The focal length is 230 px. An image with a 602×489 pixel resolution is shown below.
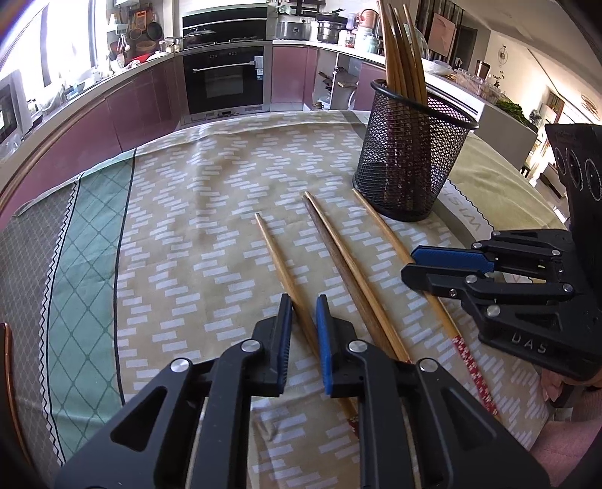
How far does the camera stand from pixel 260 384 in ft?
0.21

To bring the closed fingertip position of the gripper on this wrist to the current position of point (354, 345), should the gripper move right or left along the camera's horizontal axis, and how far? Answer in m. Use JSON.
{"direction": "right", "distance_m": 0.019}

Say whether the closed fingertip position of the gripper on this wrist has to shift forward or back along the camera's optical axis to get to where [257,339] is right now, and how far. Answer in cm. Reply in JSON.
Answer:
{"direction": "back", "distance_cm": 4.3}

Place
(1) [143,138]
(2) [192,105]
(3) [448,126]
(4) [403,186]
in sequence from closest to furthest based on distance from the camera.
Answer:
(3) [448,126] → (4) [403,186] → (1) [143,138] → (2) [192,105]

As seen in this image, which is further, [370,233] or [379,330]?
[370,233]

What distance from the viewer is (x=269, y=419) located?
0.09m

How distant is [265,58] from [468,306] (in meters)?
2.32

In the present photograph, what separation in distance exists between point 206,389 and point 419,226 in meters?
0.19

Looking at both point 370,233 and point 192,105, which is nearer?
point 370,233

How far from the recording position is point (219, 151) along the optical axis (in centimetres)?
21.0

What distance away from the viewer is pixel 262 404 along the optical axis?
9.3 centimetres

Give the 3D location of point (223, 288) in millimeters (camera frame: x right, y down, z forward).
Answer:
(-47, 27, 131)

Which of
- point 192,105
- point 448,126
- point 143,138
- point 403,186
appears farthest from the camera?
point 192,105

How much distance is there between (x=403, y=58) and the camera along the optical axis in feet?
0.47

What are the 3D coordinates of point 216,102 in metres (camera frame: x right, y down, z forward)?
(-0.832, -1.363, 1.819)

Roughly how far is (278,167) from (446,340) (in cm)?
19.9

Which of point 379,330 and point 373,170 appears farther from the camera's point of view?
point 373,170

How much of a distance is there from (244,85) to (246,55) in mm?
322

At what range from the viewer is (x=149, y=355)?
98 mm

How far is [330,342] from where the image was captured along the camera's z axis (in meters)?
0.08

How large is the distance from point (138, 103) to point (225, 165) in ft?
4.11

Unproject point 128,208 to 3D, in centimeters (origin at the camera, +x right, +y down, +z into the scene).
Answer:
(-15.6, -3.2, 16.4)

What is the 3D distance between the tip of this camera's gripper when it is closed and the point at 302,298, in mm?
3

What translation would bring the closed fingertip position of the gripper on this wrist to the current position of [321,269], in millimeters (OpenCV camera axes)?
(12, -18, 15)

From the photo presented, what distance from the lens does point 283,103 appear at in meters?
2.04

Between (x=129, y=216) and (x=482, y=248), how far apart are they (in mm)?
274

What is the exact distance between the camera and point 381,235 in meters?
0.17
